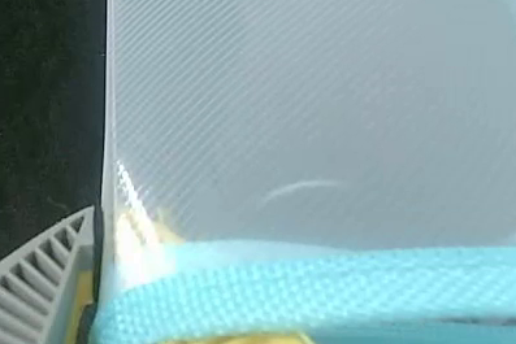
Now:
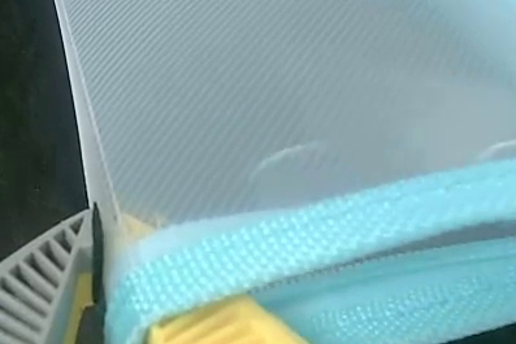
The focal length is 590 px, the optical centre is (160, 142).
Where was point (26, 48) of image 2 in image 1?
[49, 59]
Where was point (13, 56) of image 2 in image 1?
[34, 67]
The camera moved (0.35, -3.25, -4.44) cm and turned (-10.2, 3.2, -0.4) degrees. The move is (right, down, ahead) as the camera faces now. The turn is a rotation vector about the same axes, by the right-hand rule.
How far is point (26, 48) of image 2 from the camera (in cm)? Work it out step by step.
Match in image 1: (49, 59)
Lens distortion: small
With the camera's turn undone = (49, 59) rotated by (10.2, -3.2, 0.4) degrees = (10, -55)
Shift in y = -55 - 48 = -103 px
Pixels from centre = -55 - 142 = -197 px
Depth = (focal length * move down - pixels from centre * move ahead) / shift = (590 * (-3.25) - (-197) * (-4.44)) / (-103) = (-1917.5 - 874.68) / (-103) = -2792.18 / (-103) = 27.1 cm
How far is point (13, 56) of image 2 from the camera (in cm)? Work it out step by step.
Match in image 1: (34, 67)
Lens distortion: small
With the camera's turn undone = (34, 67) rotated by (10.2, -3.2, 0.4) degrees = (-6, -46)
Shift in y = -46 - 56 = -102 px
Pixels from centre = -46 - 142 = -188 px
Depth = (focal length * move down - pixels from centre * move ahead) / shift = (590 * (-3.25) - (-188) * (-4.44)) / (-102) = (-1917.5 - 834.72) / (-102) = -2752.22 / (-102) = 27.0 cm
